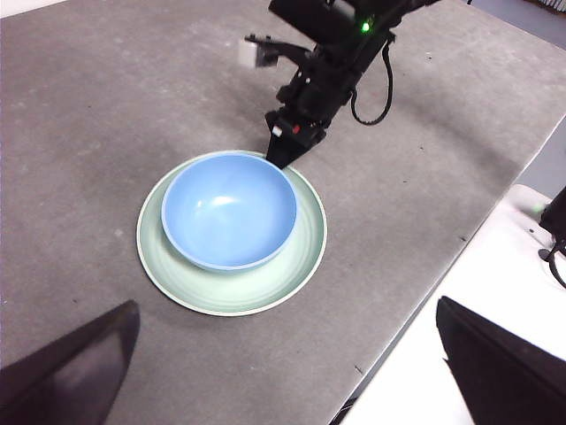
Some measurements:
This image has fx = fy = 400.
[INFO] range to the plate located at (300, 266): 43.9 centimetres
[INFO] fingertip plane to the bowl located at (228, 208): 33.9 centimetres
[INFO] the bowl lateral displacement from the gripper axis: left: 7.3 centimetres
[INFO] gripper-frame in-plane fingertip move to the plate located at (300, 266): right: 1.1 centimetres, down: 13.7 centimetres
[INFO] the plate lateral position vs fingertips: right: 1.1 centimetres
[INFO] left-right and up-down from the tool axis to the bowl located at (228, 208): left: 7.3 centimetres, down: 8.9 centimetres
